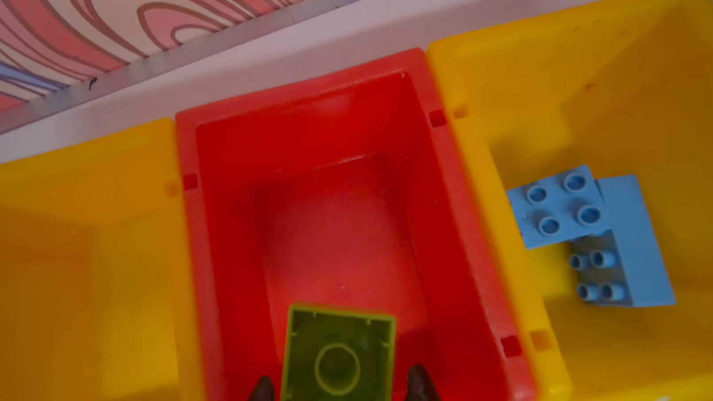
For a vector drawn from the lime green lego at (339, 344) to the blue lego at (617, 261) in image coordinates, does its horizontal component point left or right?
Right

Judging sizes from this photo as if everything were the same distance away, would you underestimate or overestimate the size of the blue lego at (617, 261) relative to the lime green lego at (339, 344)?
Underestimate

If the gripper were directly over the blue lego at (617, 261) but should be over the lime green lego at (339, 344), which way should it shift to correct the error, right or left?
Left

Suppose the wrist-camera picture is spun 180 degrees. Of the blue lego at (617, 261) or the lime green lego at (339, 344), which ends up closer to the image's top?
The lime green lego

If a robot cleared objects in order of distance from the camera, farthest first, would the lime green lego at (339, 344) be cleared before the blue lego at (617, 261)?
No

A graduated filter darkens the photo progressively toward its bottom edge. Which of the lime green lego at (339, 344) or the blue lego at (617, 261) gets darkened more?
The lime green lego

